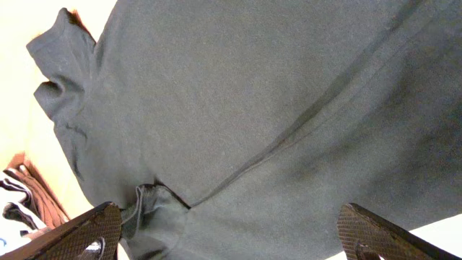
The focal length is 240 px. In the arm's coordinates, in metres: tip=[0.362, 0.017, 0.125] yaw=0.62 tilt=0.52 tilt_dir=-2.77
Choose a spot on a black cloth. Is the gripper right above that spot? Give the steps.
Black cloth: pixel (275, 105)
Where the gripper would land: (303, 129)
Error right in the image ~ -0.027 m
Error up in the image ~ 0.018 m
Image right, in the arm's axes = (cos(yaw), sin(yaw)) = (cos(0.62), sin(0.62)) = (0.814, 0.581)
Image up, in the arm's axes = (-sin(yaw), cos(yaw)) = (-0.581, 0.814)
Move = error right * image right + error up * image up = -0.027 * (0.814, 0.581) + 0.018 * (-0.581, 0.814) = (-0.032, -0.001) m
Goal = tip + move = (0.362, 0.017) + (-0.032, -0.001) = (0.330, 0.016) m
Distance to move = sqrt((-0.032)**2 + (-0.001)**2) = 0.032 m
Lined up (within 0.02 m)? 0.032 >= 0.02, so no
